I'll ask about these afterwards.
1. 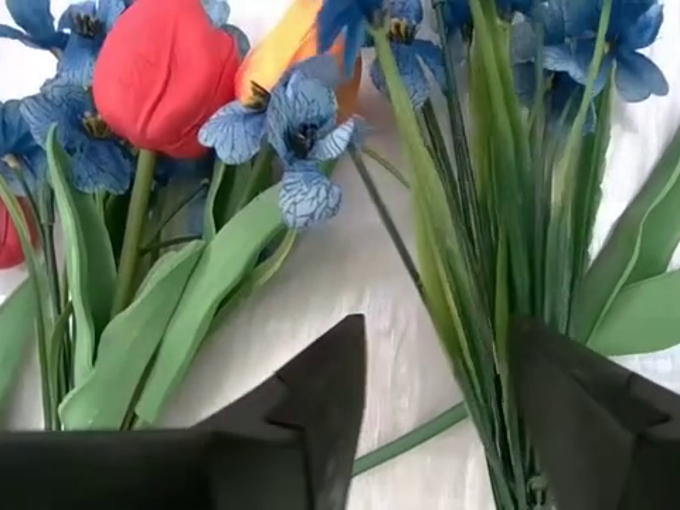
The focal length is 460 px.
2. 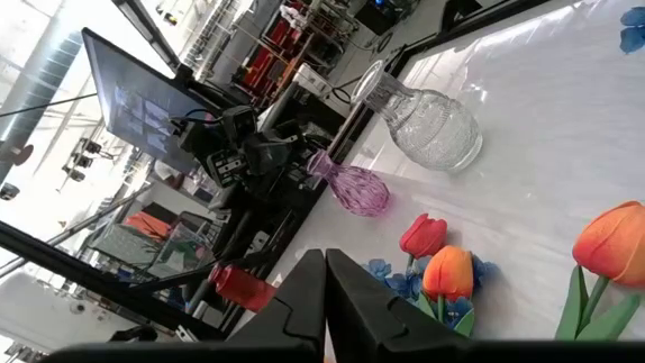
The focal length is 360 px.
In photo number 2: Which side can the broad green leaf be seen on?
right

